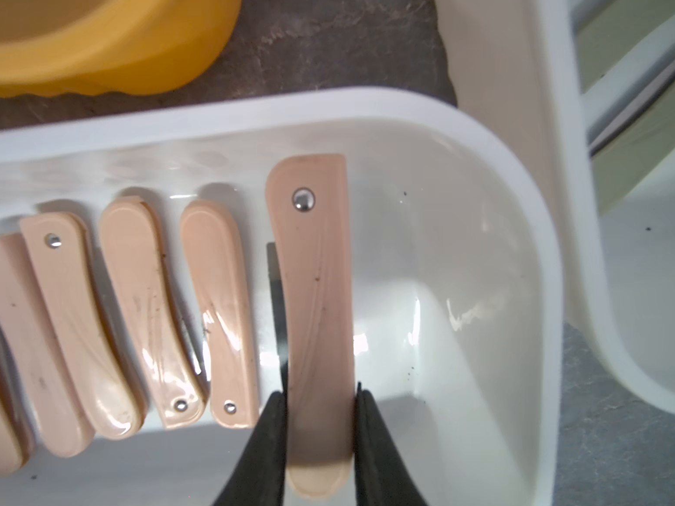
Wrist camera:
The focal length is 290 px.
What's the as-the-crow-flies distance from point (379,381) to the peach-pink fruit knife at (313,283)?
That's roughly 9 cm.
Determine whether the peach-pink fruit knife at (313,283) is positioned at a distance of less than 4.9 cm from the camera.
no
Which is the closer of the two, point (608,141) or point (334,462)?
It looks like point (334,462) is nearer.
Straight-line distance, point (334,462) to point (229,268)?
Looks like 7 cm.
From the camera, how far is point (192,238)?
That's 11 cm.
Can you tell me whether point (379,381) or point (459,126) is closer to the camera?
Point (459,126) is the nearer one.
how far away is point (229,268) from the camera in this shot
Roughly 12 cm from the viewpoint.
